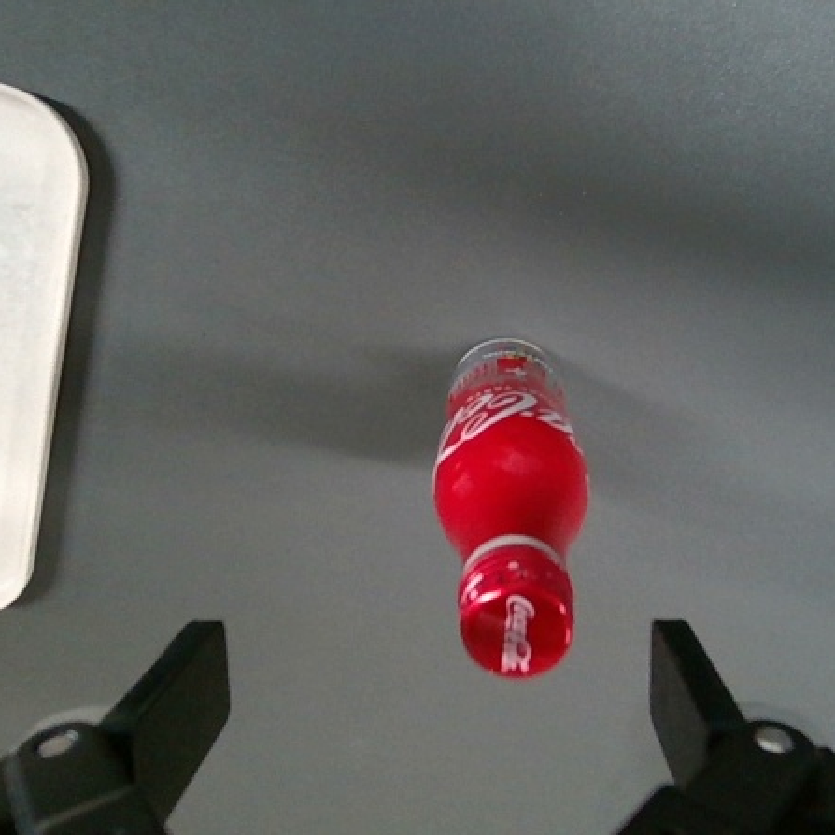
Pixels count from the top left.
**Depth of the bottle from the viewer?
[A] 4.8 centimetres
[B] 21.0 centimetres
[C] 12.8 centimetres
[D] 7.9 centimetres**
B

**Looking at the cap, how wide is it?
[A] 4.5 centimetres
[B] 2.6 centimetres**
B

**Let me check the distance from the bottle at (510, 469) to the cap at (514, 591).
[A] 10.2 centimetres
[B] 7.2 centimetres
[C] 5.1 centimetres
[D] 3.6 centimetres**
C

